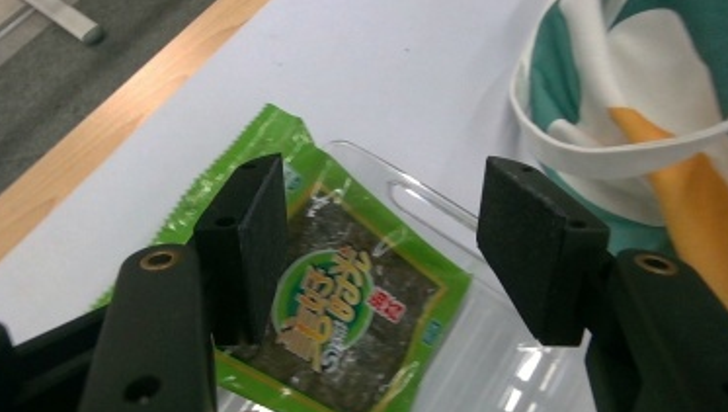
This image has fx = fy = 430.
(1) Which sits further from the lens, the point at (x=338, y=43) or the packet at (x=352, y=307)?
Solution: point at (x=338, y=43)
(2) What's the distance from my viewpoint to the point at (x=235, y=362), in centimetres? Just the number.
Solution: 18.4
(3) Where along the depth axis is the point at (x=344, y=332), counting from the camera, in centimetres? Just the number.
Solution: 20.4
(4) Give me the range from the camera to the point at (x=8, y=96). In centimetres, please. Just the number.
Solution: 115.7
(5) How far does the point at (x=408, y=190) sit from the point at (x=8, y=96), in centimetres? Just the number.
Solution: 138.2
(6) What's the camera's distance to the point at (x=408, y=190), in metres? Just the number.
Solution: 0.286
